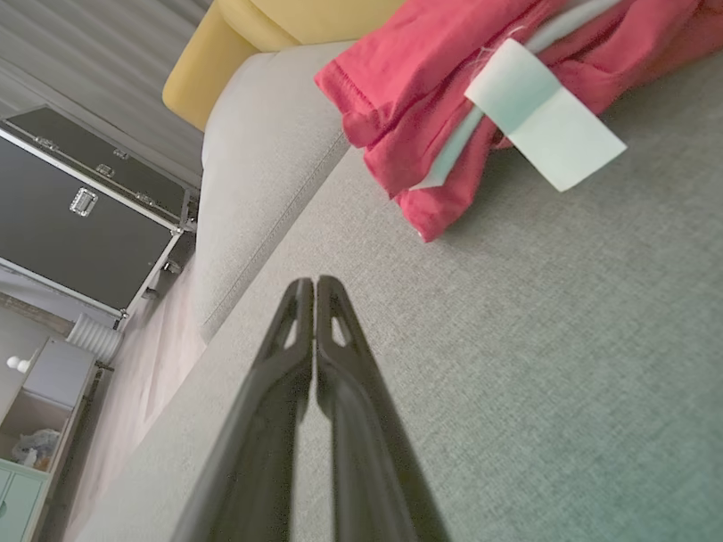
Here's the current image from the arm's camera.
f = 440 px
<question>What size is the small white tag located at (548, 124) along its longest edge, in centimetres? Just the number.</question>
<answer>6</answer>
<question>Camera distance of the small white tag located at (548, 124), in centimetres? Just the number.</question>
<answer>16</answer>
